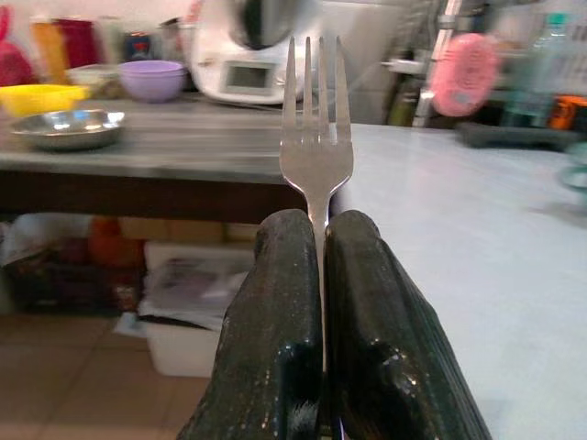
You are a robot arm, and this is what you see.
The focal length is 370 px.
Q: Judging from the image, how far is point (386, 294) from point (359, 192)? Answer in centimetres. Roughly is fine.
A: 38 centimetres
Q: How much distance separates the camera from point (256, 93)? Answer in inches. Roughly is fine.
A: 32 inches
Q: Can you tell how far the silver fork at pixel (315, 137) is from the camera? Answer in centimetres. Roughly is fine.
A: 13 centimetres
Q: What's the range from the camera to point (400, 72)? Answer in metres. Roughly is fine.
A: 0.88 metres
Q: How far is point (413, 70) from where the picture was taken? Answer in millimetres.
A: 819 millimetres
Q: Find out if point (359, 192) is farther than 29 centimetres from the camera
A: Yes
